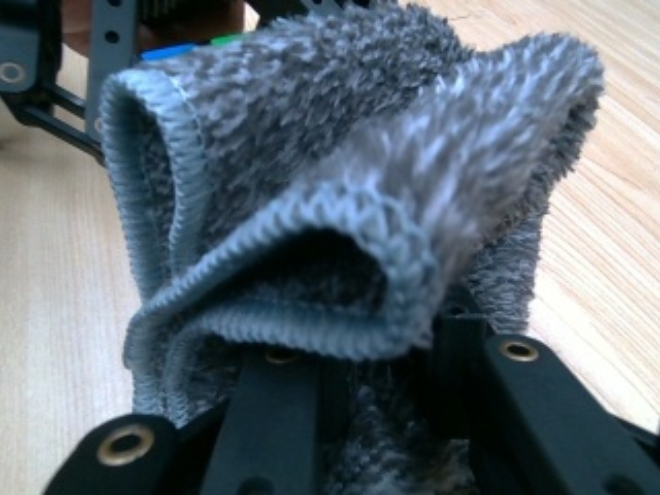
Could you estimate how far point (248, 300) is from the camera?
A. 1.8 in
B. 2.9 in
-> B.
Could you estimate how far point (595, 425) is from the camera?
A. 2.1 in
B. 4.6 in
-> A.
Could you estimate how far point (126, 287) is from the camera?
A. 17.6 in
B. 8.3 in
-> B.
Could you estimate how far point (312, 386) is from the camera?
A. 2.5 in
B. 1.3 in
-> A.
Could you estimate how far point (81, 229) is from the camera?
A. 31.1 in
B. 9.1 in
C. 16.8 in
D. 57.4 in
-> B.
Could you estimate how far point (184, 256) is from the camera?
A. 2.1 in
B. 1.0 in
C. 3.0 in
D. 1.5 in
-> C.
